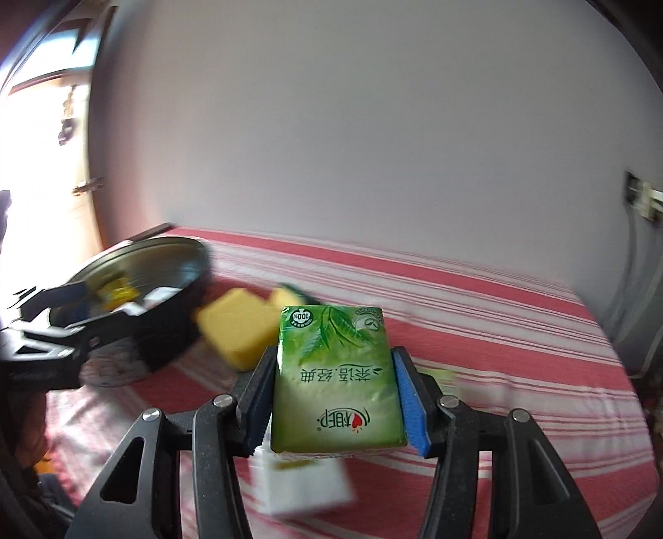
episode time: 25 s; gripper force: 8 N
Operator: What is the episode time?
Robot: 25 s
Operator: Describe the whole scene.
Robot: A black two-jawed gripper holds a green packet with leaf artwork above a table covered in a red and white cloth. Behind it are a dark round pan with things inside and a yellow block-like object, with a plain pale wall beyond. A bright doorway is on the left, and cables hang from a wall socket on the right.
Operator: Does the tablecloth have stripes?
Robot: Yes, the tablecloth is striped.
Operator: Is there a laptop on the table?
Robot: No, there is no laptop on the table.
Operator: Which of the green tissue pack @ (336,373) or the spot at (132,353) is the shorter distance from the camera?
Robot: the green tissue pack @ (336,373)
